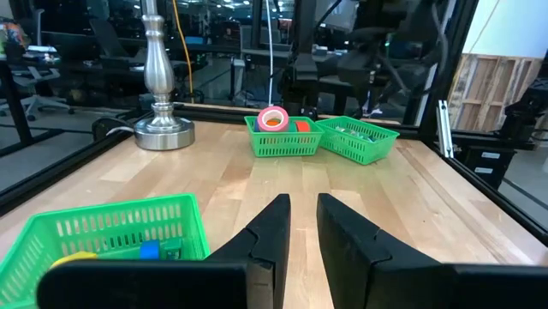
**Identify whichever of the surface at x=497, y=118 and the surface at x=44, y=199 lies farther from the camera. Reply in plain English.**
The surface at x=497, y=118.

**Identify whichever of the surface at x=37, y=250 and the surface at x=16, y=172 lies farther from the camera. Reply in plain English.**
The surface at x=16, y=172.

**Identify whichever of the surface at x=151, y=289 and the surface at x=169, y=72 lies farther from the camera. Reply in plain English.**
The surface at x=169, y=72.

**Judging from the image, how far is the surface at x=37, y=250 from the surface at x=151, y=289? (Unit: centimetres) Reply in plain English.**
~31.8 centimetres

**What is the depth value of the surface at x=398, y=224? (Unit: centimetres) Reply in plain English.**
Maybe 40.2 centimetres.

